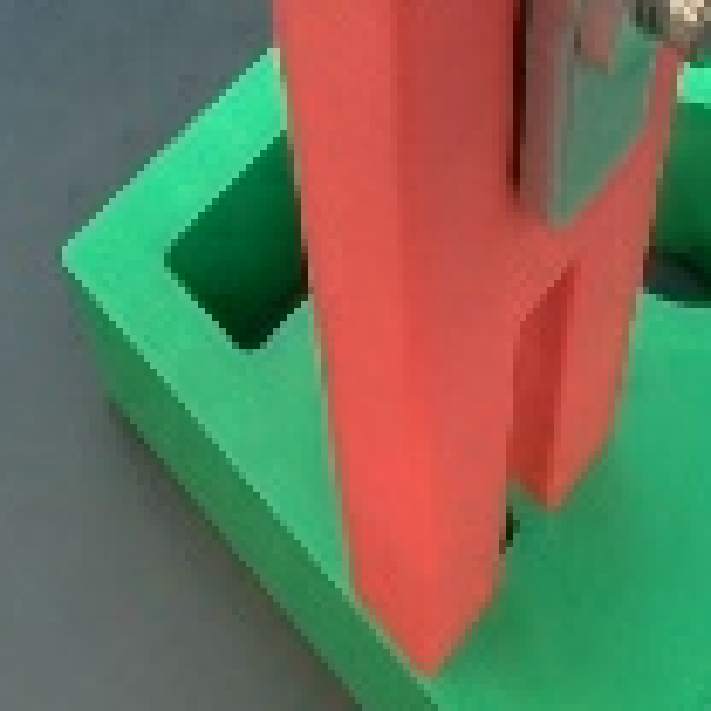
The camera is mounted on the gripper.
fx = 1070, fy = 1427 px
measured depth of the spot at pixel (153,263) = 10.7in
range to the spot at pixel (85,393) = 12.4in
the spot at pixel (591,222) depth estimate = 6.6in
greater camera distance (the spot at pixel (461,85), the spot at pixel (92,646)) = the spot at pixel (92,646)
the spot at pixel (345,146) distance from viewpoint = 5.1in
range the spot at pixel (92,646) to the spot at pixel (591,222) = 6.7in
